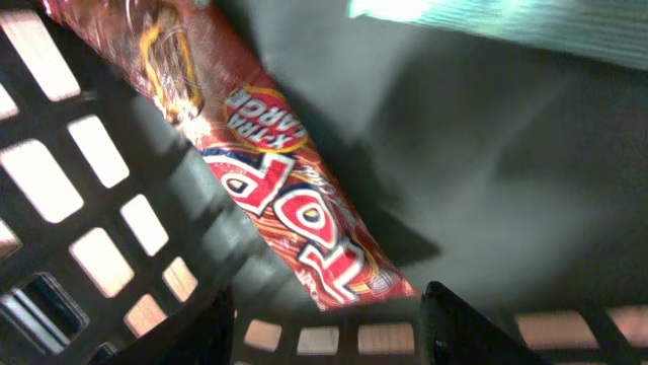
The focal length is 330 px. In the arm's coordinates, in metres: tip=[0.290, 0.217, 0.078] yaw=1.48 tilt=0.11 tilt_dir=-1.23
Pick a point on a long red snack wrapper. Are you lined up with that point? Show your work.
Long red snack wrapper: pixel (274, 172)
Where the gripper would land: (334, 220)
Error right in the picture: about -0.023 m
Error up in the picture: about 0.019 m
Picture right, in the arm's axes = (cos(yaw), sin(yaw)) = (cos(1.48), sin(1.48)) = (0.091, 0.996)
Picture up, in the arm's axes = (-sin(yaw), cos(yaw)) = (-0.996, 0.091)
Move = error right * picture right + error up * picture up = -0.023 * (0.091, 0.996) + 0.019 * (-0.996, 0.091) = (-0.021, -0.021) m
Goal = tip + move = (0.290, 0.217) + (-0.021, -0.021) = (0.269, 0.196) m
Distance to move = sqrt((-0.021)^2 + (-0.021)^2) = 0.030 m
Lined up (within 0.02 m)? 0.030 >= 0.02, so no
